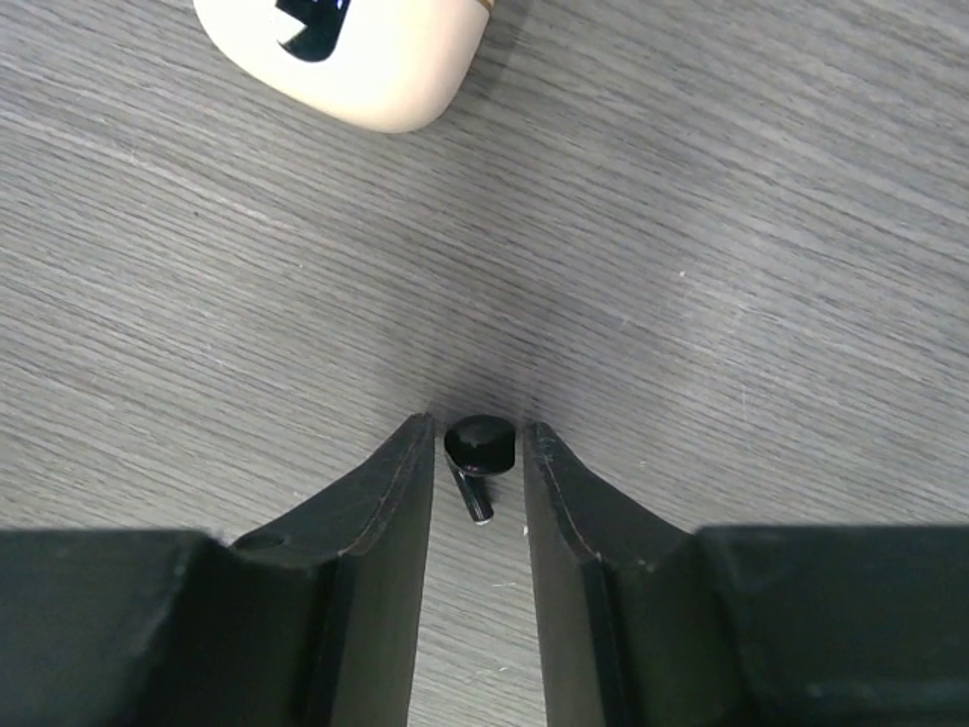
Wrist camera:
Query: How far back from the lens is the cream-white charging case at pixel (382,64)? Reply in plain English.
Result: The depth is 0.105 m.
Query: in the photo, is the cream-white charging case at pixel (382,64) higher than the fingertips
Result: Yes.
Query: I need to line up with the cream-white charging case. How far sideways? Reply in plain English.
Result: Something like 0.016 m left.
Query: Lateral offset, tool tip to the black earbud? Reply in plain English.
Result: For the black earbud: 0.001 m right.
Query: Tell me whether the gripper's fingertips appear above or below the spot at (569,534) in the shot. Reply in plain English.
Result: The gripper's fingertips appear above the spot at (569,534) in the shot.
